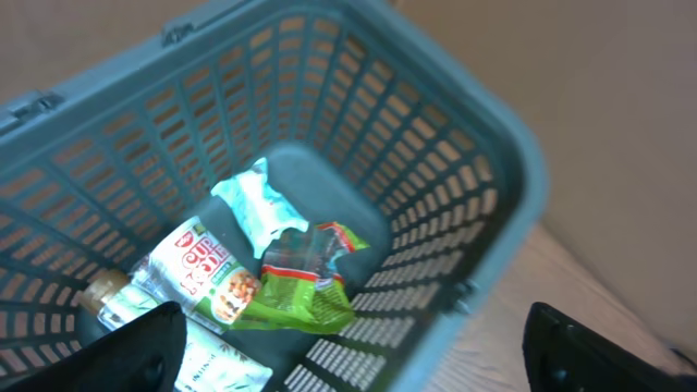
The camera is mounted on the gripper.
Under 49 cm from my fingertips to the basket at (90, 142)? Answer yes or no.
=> Yes.
